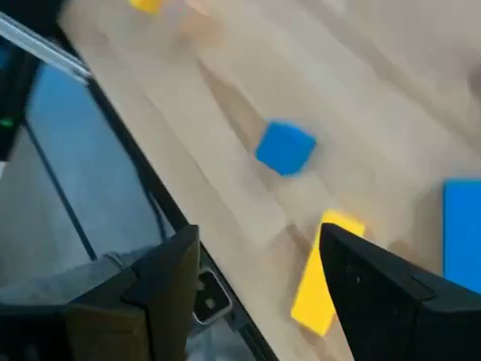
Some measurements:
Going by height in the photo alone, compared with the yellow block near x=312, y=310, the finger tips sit higher.
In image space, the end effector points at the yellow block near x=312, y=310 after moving down.
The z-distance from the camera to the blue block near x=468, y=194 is 7 in.
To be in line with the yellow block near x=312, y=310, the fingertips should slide 2 in to the right.
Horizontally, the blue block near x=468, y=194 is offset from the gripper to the right.
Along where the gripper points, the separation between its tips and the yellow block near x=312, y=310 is 4 in.
